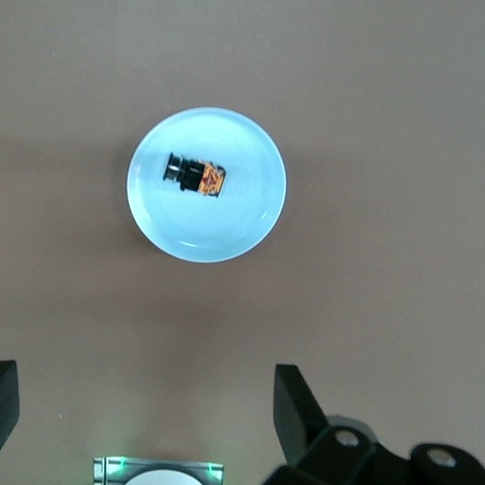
Could you tell me the side and height adjustment to line the gripper up with the plate near x=192, y=225?

Right 3.1 cm, then up 0.4 cm

How far should I advance the hand so its fingertips are level with the plate near x=192, y=225?

Around 37.8 cm

